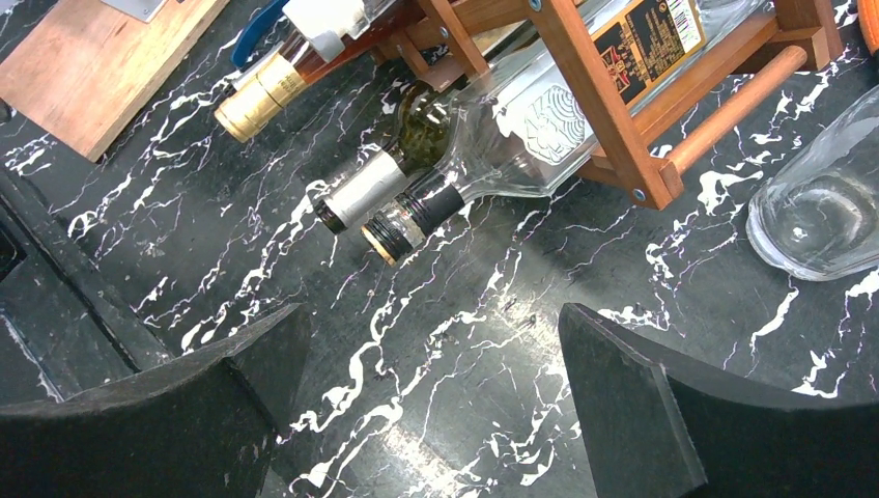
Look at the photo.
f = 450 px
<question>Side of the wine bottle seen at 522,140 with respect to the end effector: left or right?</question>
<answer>Should be right.</answer>
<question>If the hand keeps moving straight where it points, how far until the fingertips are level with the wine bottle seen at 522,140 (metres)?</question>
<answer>0.108 m ahead.</answer>
